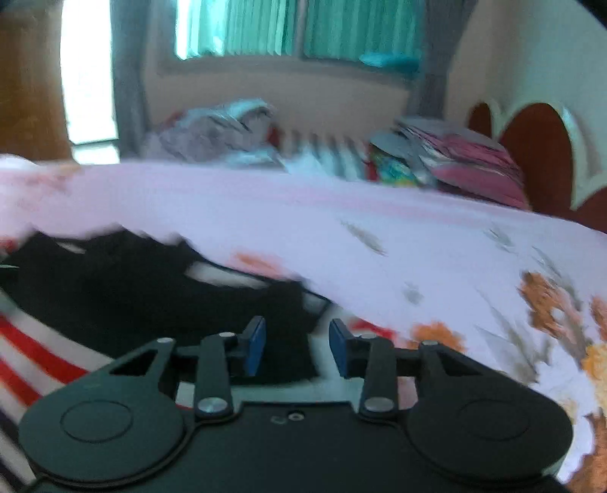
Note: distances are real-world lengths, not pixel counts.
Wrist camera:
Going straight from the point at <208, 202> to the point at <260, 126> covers 42 inches.
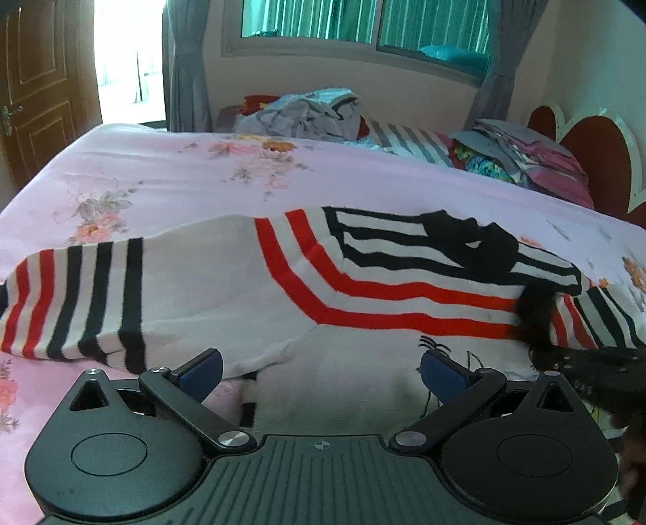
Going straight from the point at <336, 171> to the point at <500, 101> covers 71 inches.
